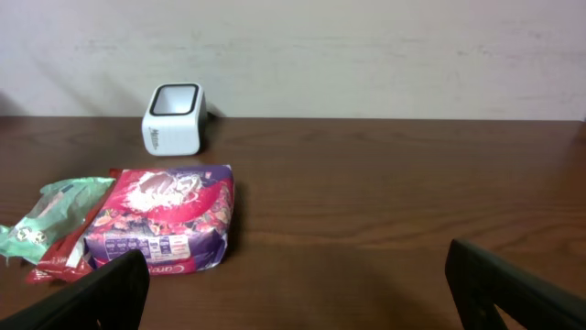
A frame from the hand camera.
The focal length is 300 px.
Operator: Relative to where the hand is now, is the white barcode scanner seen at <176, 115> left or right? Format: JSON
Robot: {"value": "left"}
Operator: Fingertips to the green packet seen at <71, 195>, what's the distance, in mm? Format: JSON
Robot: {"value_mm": 341}
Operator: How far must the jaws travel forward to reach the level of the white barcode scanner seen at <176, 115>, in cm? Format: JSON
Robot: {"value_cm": 38.0}
